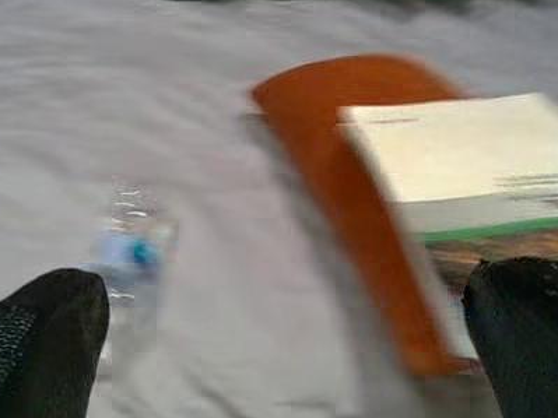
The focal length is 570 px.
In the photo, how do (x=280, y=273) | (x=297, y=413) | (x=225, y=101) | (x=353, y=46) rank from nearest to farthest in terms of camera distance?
(x=297, y=413), (x=280, y=273), (x=225, y=101), (x=353, y=46)

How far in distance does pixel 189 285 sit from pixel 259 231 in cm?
10.1

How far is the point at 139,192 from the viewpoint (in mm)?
593

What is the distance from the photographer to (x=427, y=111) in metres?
0.54

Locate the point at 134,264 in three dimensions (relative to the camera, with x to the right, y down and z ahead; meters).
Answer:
(-0.126, 0.049, 0.485)

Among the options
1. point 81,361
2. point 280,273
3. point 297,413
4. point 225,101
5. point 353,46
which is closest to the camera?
point 81,361

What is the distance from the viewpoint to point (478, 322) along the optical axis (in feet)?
0.32

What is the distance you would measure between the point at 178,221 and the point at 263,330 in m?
0.16

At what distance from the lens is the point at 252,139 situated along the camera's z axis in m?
0.71

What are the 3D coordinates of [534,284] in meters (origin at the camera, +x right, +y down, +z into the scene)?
(0.037, 0.011, 0.083)

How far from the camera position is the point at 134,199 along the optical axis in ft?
1.91

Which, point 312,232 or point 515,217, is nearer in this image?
point 515,217

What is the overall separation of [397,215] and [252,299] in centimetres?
14.7

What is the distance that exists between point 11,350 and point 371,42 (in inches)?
38.92

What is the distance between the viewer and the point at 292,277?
510 mm

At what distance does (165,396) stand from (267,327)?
101 millimetres

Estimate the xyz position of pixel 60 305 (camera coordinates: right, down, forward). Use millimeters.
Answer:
(-31, 14, 79)

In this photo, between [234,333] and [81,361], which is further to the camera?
[234,333]

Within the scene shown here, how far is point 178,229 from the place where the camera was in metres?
0.55

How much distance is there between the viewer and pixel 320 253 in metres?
0.54

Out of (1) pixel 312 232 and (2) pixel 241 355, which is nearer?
(2) pixel 241 355

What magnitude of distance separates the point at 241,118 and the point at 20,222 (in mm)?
329

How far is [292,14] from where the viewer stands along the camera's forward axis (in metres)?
1.07
